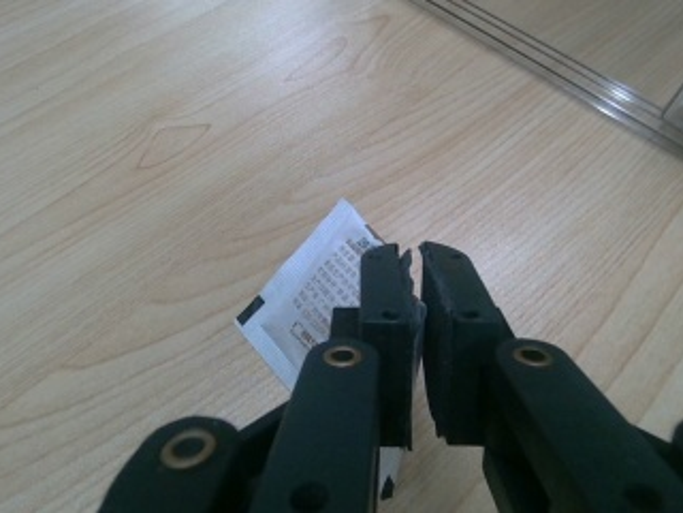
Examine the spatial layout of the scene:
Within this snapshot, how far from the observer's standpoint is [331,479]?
5.0 centimetres

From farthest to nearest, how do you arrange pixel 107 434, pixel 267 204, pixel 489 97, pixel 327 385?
1. pixel 489 97
2. pixel 267 204
3. pixel 107 434
4. pixel 327 385

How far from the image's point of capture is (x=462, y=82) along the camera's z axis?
18.8 cm

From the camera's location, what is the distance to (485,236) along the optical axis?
152 mm

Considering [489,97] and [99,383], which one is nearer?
[99,383]

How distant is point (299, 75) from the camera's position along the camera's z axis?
0.194m

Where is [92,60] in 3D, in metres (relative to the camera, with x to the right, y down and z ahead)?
(-0.108, -0.085, 0.205)

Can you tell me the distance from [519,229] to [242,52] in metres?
0.140

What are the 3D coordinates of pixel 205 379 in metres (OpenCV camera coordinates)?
(-0.038, 0.035, 0.133)

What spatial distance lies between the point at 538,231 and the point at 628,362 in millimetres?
48

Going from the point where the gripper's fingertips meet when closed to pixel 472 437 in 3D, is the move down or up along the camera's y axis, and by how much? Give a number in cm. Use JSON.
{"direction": "down", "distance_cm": 2.4}

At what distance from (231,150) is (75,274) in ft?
0.222

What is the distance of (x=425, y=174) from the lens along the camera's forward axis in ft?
0.544

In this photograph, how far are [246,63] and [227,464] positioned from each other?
0.182 m

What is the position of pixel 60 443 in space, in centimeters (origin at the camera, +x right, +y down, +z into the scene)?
(-7.5, 5.0, 12.7)

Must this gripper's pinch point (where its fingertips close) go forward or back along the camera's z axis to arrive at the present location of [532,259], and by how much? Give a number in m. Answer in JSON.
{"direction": "forward", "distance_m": 0.034}

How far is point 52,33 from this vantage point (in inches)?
8.48

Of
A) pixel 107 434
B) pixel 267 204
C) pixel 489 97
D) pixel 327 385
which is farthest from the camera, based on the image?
pixel 489 97

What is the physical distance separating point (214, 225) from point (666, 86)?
186mm

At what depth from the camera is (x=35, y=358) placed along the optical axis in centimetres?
13.9

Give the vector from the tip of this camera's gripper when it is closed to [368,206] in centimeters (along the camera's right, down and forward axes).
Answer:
(-0.6, -2.5, 4.7)

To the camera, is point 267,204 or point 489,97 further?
point 489,97

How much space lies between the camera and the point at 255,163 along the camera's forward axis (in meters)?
0.172

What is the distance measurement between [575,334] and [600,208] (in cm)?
4.9

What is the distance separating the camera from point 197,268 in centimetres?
15.2

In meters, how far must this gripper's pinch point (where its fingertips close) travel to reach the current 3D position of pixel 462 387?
0.038

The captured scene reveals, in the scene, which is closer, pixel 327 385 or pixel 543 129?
pixel 327 385
